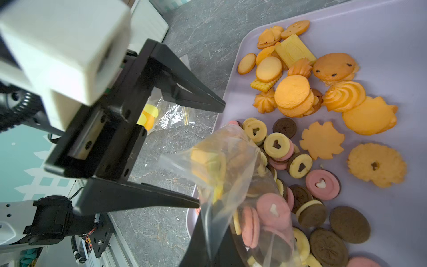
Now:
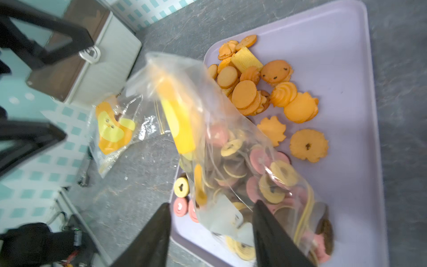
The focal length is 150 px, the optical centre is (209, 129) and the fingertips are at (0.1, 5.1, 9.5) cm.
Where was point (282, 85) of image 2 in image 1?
[344, 85]
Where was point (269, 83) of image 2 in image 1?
[324, 81]
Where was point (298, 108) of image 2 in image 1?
[365, 115]
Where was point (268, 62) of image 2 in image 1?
[324, 55]
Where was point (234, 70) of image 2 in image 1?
[277, 61]
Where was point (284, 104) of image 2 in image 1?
[345, 108]
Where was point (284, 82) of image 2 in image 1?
[347, 81]
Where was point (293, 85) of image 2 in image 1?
[361, 87]
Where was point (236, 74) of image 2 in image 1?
[280, 66]
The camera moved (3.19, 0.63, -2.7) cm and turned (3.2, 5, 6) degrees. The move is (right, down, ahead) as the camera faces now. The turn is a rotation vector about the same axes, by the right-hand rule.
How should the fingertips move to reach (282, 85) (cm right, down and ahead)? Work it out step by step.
In image 1: (344, 85)
Lens distortion: small
With the camera's turn undone = (344, 85) rotated by (-3.2, -5, -6) degrees = (316, 85)
Shift in x = 316 − 282 = 34 px
Pixels from centre = 316 − 209 = 107 px
Depth = (focal length × move right − pixels from centre × move ahead) / shift = (150 × 3.19 − 107 × (-2.7)) / 34 = (478.5 − (-288.9)) / 34 = 767.4 / 34 = 22.6 cm
Right of the camera ≈ 10.9 cm
Down from the camera ≈ -6.1 cm
Offset = (right, down, depth) − fingertips = (10.9, -6.1, 22.6) − (0.1, 5.1, 9.5) = (10.8, -11.2, 13.1) cm
Would the fingertips close on that exact spot? no
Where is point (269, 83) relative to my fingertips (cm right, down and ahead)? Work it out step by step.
In image 1: (324, 81)
Lens distortion: small
With the camera's turn undone = (324, 81) rotated by (-3.2, -5, -6) degrees = (298, 82)
Shift in x = 298 − 269 = 29 px
Pixels from centre = 298 − 209 = 89 px
Depth = (focal length × move right − pixels from centre × move ahead) / shift = (150 × 3.19 − 89 × (-2.7)) / 29 = (478.5 − (-240.3)) / 29 = 718.8 / 29 = 24.8 cm
Right of the camera ≈ 10.0 cm
Down from the camera ≈ -7.0 cm
Offset = (right, down, depth) − fingertips = (10.0, -7.0, 24.8) − (0.1, 5.1, 9.5) = (9.9, -12.1, 15.3) cm
Would the fingertips close on that exact spot? no
